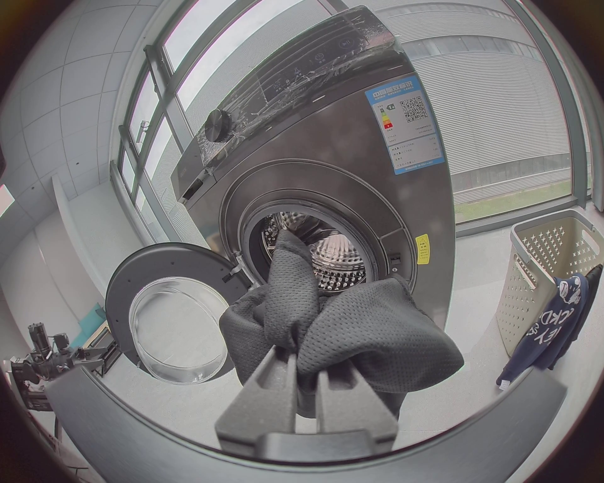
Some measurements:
Camera-to-point (x=371, y=254) range?
=> 264 mm
Tell me how far into the scene point (x=190, y=177) sits, measured from the camera.
=> 326 mm
Now find how far point (x=371, y=254) is from point (x=416, y=271).
=> 84 mm
